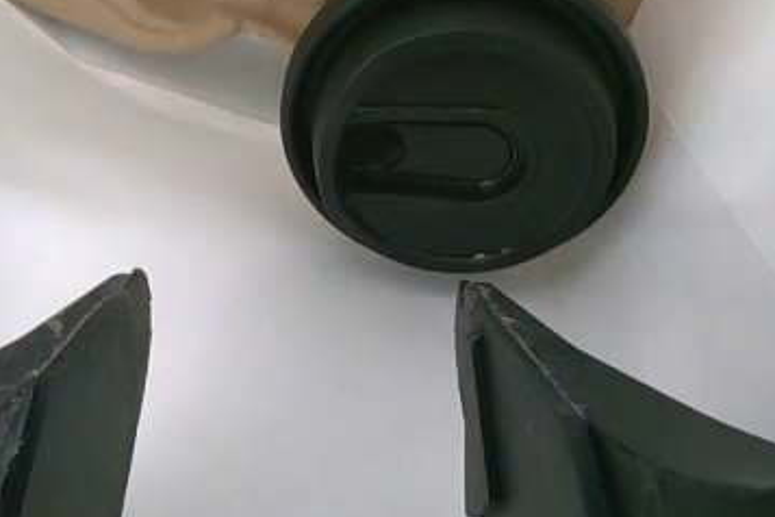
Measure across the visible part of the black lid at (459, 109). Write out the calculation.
Real span ~ 8.5 cm
Opposite edges: (283, 109), (648, 109)
Span in pixels = 648 - 283 = 365 px
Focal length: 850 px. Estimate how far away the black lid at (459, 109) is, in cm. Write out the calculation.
Distance from the camera = focal length * real span / span in pixels = 850 * 8.5 / 365 = 19.8 cm
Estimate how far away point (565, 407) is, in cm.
8.6
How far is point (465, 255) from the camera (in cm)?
21.5
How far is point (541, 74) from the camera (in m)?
0.192
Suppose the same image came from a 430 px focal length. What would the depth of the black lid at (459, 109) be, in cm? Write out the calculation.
Distance from the camera = focal length * real span / span in pixels = 430 * 8.5 / 365 = 10.0 cm
